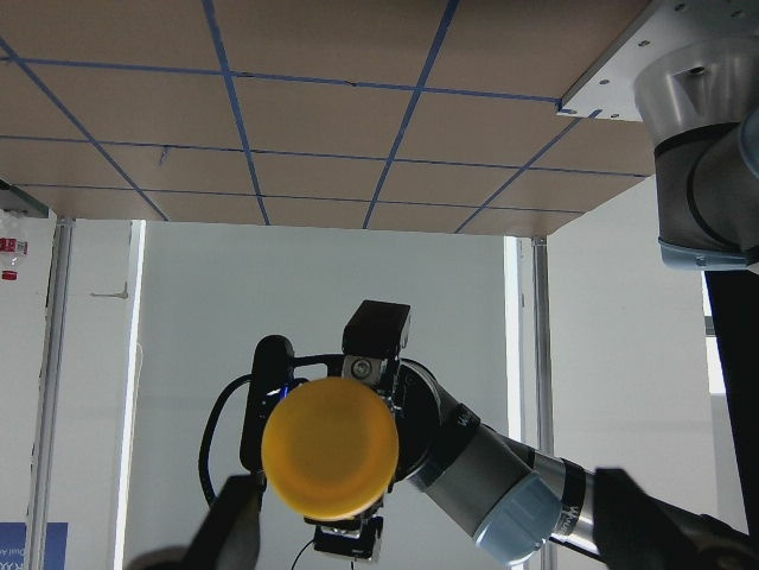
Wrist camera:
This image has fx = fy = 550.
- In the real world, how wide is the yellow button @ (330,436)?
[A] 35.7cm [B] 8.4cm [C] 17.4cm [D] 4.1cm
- D
